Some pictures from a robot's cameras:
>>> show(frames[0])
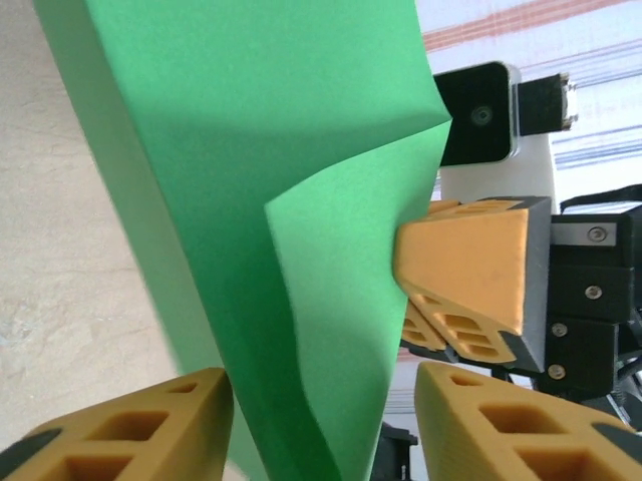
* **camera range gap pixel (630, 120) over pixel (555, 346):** 42.3 centimeters.
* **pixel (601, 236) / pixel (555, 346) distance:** 4.1 centimeters.
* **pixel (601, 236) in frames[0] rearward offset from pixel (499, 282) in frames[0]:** 3.4 centimeters.
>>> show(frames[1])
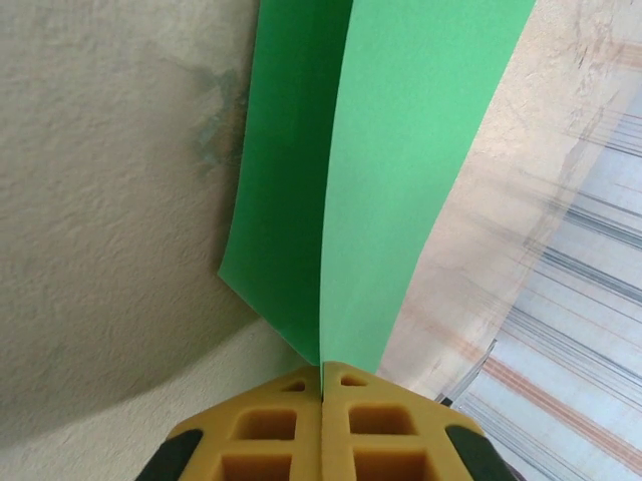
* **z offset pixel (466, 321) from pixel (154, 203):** 29.2 centimeters.
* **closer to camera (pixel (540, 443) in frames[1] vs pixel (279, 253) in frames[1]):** Pixel (279, 253) in frames[1].
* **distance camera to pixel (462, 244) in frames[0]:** 10.0 centimeters.
